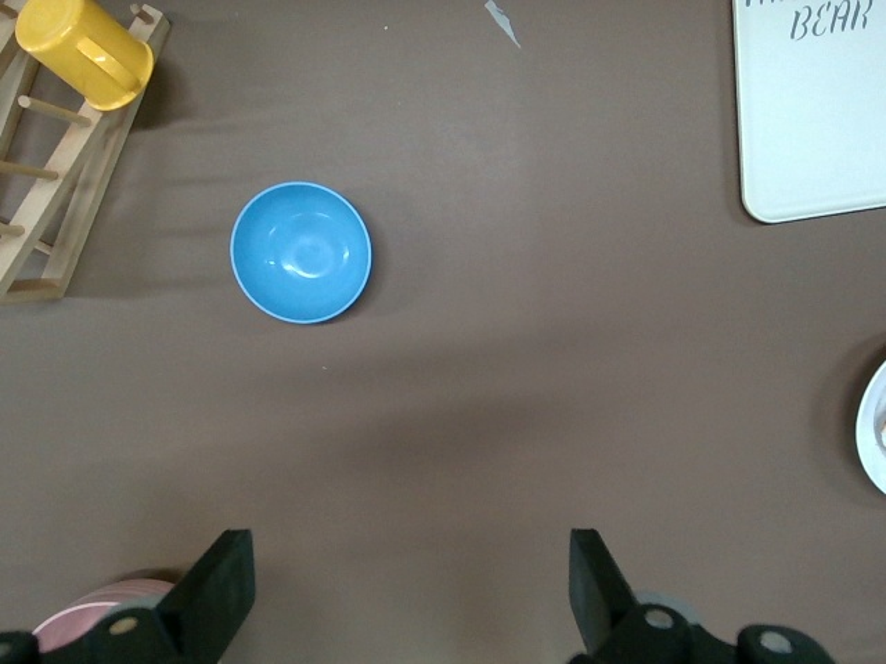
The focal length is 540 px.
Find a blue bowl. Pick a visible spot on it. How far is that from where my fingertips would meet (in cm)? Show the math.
Where the fingertips would meet: pixel (413, 540), depth ≈ 16.4 cm
Blue bowl: pixel (299, 241), depth ≈ 55.1 cm
Ahead = object depth - fingertip depth = 55.1 - 16.4 = 38.7 cm
Right of the fingertips ≈ -14.1 cm
Down from the fingertips ≈ -16.2 cm
Total distance = √(ahead² + right² + down²) = √(38.7² + (-14.1)² + (-16.2)²) = 44.3 cm
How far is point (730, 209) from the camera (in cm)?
57.0
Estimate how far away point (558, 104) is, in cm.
54.7
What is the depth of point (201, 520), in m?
0.616
